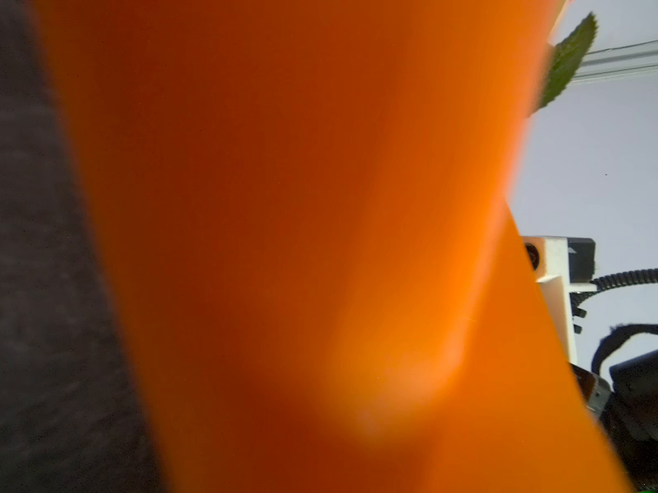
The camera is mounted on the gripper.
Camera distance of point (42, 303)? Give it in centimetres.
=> 4.9cm
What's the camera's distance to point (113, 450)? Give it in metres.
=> 0.064m
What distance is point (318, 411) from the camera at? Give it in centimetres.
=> 7.8cm
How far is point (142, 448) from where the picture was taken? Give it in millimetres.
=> 70mm
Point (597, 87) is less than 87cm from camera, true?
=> Yes
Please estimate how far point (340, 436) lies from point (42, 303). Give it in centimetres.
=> 8.6cm
